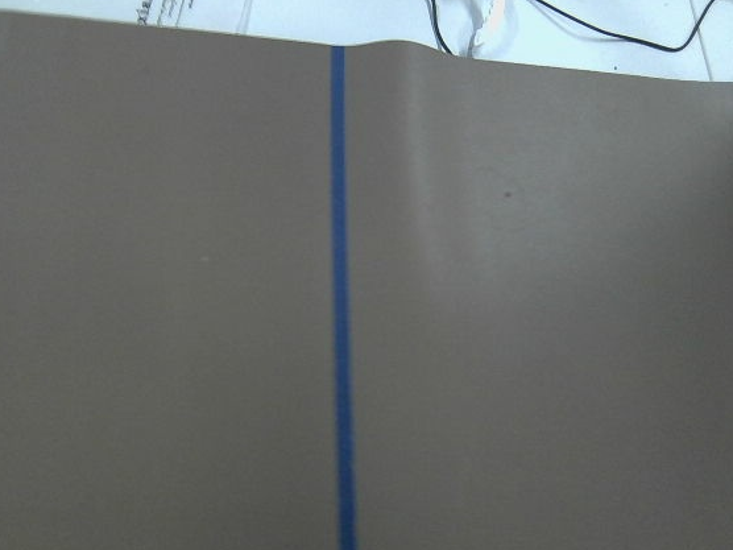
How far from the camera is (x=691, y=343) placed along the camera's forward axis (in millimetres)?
417

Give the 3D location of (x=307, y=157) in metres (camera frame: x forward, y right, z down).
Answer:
(0.421, -0.040, -0.081)

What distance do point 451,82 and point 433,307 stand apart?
180 mm

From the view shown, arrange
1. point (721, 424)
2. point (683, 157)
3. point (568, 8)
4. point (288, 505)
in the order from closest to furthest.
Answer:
point (288, 505), point (721, 424), point (683, 157), point (568, 8)

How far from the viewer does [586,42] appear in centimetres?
64.2

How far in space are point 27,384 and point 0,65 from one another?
0.223 meters

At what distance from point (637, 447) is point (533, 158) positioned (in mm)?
207

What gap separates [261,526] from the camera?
0.335 meters

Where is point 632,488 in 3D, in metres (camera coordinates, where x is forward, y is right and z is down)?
(0.375, 0.160, 0.129)

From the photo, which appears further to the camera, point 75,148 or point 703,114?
point 703,114

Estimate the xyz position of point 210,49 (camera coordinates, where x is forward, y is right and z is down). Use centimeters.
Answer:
(43.9, -11.3, -16.3)

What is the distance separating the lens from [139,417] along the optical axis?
0.344 metres

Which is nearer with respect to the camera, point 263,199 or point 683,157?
point 263,199

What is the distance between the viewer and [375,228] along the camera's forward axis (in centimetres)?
40.9

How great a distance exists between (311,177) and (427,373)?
0.152 meters

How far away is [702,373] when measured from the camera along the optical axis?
16.16 inches

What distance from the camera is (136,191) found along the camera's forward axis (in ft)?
1.285

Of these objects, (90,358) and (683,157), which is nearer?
(90,358)

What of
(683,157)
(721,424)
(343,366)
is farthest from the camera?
(683,157)

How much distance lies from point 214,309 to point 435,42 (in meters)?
0.380

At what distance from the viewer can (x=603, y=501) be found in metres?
0.370

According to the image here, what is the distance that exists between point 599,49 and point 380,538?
537 millimetres

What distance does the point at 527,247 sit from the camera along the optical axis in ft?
1.389
